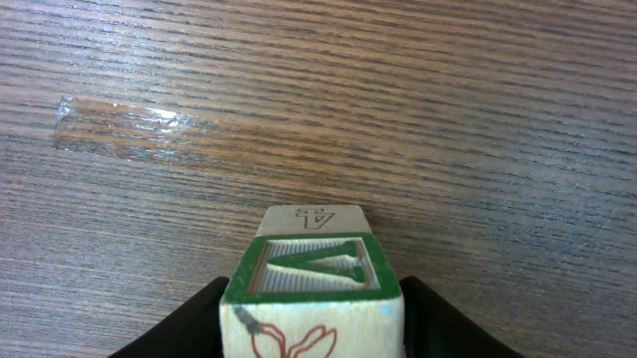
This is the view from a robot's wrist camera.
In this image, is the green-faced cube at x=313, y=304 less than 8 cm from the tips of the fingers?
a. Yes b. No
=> a
